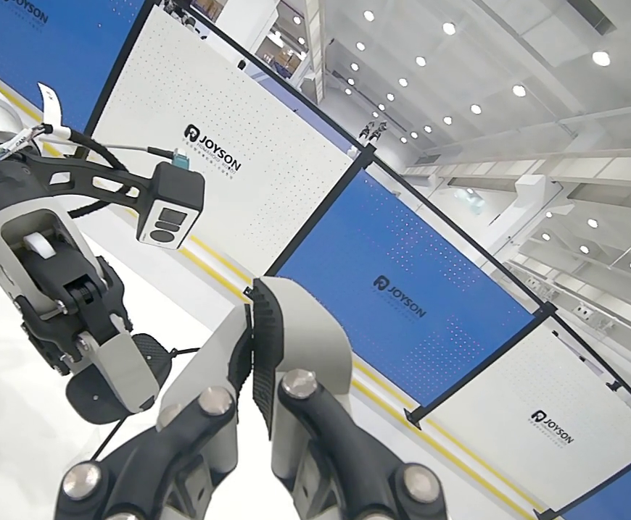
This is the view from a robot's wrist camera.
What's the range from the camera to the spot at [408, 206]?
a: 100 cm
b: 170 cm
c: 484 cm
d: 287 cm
b
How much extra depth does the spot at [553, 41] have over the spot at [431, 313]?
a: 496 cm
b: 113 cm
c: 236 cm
c
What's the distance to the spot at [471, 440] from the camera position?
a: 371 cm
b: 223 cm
b
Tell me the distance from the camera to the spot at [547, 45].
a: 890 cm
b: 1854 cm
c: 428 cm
c
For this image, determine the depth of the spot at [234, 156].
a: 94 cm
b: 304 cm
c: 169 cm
c
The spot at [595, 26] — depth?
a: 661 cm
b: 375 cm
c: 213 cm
b
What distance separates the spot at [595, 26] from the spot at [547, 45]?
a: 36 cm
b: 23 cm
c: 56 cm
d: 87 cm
c
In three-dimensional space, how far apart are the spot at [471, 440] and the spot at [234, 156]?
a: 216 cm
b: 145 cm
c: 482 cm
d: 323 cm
a
